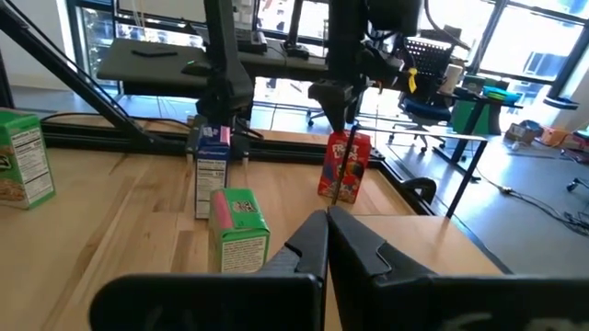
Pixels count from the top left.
estimated width of the blue box seen at [213, 145] (inches) ... 1.6
distance the green cereal box seen at [25, 174] to the blue box seen at [213, 145] (inches) ... 9.3
approx. length of the blue box seen at [213, 145] (inches) ... 5.3
lens-to-green cereal box seen at [25, 174] distance (inches) ... 14.5
camera depth of the blue box seen at [213, 145] (inches) ... 15.2
